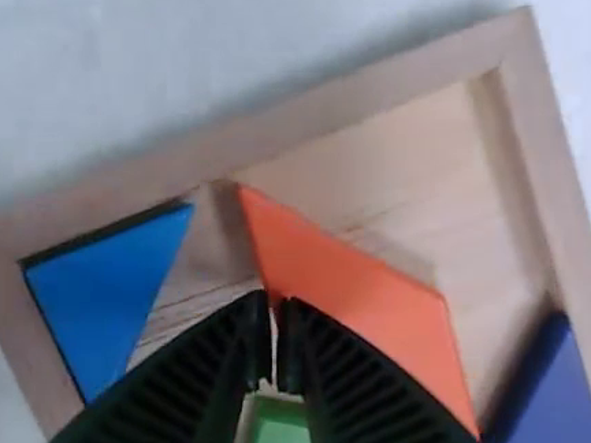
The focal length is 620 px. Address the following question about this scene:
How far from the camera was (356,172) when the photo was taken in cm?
13.5

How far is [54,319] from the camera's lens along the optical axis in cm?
13.2

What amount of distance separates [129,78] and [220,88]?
1.8cm

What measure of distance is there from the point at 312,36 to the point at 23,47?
5.8 cm

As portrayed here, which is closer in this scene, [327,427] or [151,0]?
[327,427]

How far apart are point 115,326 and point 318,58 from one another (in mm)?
72

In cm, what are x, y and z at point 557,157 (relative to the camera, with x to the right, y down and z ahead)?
(5.5, -1.3, 12.8)

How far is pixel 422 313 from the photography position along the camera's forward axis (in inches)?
5.35

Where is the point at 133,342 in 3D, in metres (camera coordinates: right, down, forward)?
(-0.036, 0.027, 0.135)

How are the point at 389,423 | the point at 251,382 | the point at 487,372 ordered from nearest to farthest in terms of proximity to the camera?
1. the point at 389,423
2. the point at 251,382
3. the point at 487,372

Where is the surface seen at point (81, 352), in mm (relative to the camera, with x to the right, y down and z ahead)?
(-46, 28, 134)

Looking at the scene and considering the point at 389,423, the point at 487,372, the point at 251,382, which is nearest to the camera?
the point at 389,423

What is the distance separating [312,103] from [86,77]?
1.81 inches

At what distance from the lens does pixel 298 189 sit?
0.135m

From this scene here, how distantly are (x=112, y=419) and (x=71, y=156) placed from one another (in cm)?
6.0

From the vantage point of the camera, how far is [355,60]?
0.130 meters

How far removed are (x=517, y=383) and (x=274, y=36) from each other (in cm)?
9.6

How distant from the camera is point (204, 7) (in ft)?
0.419

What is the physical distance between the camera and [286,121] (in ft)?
0.415

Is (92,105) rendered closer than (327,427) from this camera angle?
No

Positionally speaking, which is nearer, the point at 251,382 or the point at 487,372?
the point at 251,382

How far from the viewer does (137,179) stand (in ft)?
0.415

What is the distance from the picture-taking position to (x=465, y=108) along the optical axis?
0.430 feet
